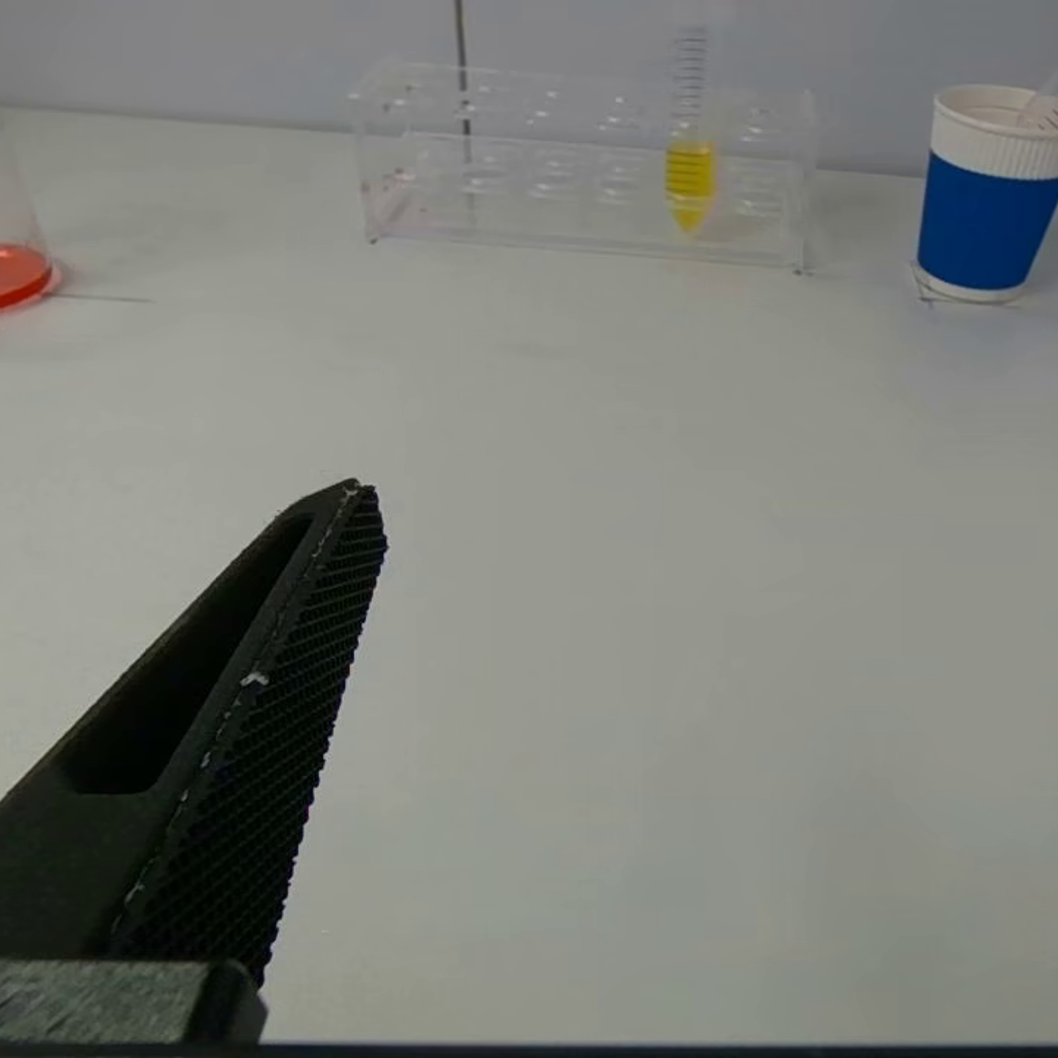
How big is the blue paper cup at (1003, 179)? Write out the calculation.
Real span ≈ 11.0 cm
Opposite edges: (989, 301), (1014, 88)
Apparent span = sqrt((1014 - 989)^2 + (301 - 88)^2) = 214 px
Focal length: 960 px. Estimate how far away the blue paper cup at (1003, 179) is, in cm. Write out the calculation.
Distance from the camera = focal length * real span / apparent span = 960 * 11.0 / 214 = 49.3 cm
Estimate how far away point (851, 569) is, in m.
0.328
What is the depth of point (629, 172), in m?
0.533
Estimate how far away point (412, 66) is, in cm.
60.0
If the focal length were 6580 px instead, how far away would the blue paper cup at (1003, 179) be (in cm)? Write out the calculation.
Distance from the camera = focal length * real span / apparent span = 6580 * 11.0 / 214 = 338.2 cm
